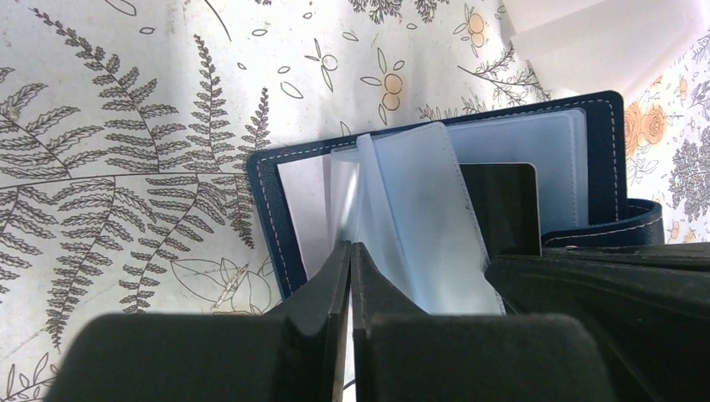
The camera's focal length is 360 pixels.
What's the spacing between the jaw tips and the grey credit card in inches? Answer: 2.5
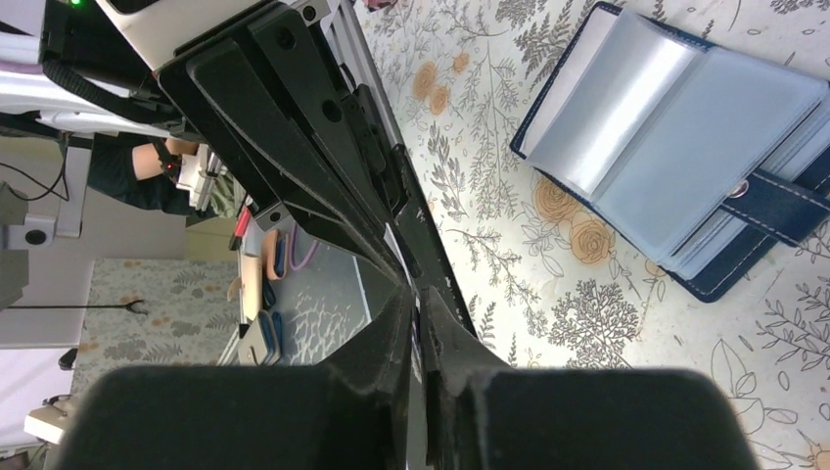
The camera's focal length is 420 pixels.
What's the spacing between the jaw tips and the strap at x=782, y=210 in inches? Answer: 6.0
